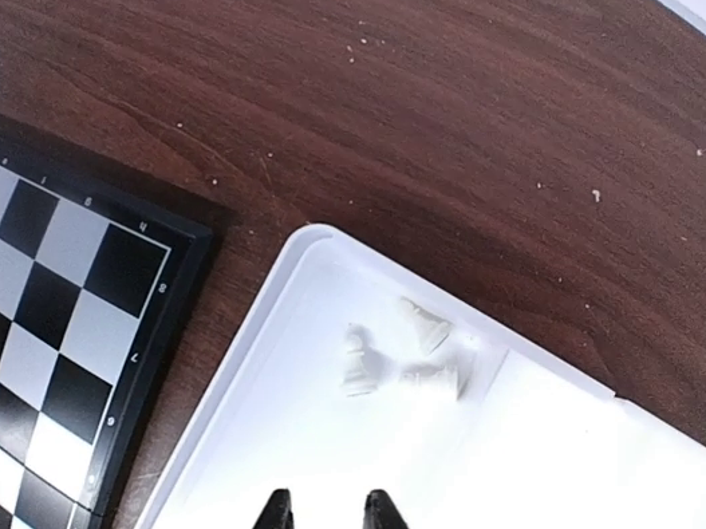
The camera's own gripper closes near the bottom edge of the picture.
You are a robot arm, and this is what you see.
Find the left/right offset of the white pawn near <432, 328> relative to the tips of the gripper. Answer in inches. right 1.7 inches
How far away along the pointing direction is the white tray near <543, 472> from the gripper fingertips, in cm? 6.2 centimeters
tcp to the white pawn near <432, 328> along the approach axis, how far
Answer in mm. 96 millimeters
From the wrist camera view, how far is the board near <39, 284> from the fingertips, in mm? 167 millimeters
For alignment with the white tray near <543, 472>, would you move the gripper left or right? right
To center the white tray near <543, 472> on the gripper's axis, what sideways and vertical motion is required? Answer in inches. right 3.9 inches / down 2.7 inches
